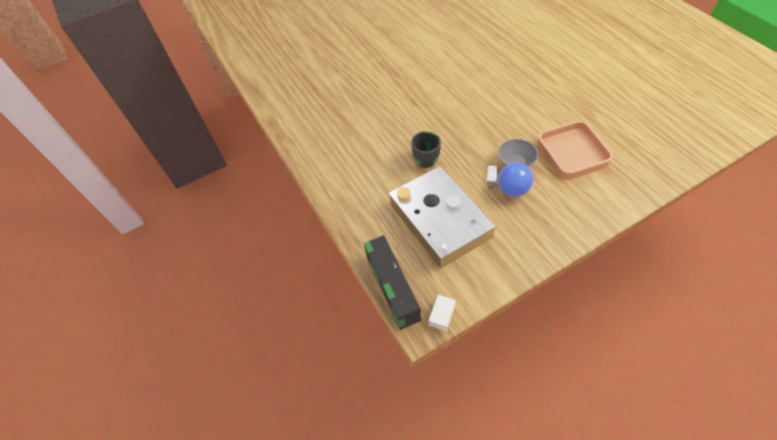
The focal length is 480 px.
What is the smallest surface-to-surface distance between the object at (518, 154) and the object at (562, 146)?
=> Roughly 2.3cm.
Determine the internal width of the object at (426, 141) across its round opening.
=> Roughly 5.3cm.
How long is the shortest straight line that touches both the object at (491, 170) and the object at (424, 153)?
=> Roughly 10.4cm.
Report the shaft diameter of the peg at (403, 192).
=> Roughly 2.7cm.
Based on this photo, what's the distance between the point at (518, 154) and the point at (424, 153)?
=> Roughly 20.7cm.
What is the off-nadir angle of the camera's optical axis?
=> Roughly 34 degrees.
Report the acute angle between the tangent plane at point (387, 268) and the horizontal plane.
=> Roughly 0 degrees.
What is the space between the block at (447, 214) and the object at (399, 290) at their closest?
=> Roughly 6.2cm.
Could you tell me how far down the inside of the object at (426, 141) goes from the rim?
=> Roughly 5.2cm.
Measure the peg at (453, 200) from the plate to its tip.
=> Roughly 0.9cm.
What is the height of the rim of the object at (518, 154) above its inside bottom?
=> Roughly 2.5cm.
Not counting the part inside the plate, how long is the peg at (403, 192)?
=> Roughly 1.0cm.
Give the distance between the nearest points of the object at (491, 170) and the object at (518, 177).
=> Roughly 1.2cm.
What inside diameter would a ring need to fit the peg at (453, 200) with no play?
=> Roughly 2.6cm.
